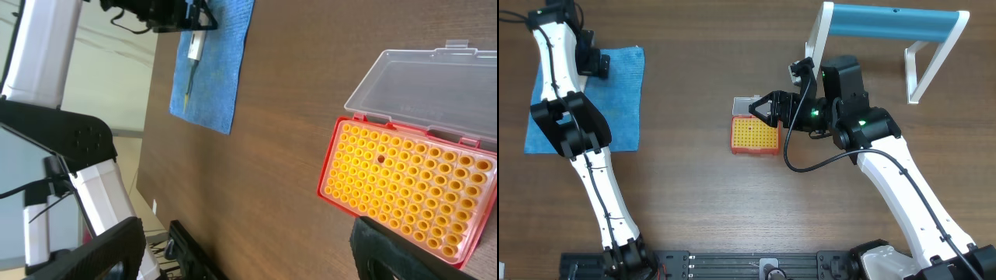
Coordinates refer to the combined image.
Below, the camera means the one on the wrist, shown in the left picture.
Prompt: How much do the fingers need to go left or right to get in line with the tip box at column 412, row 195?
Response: right by 12.7 cm

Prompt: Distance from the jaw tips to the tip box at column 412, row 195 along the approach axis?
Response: roughly 8.4 cm

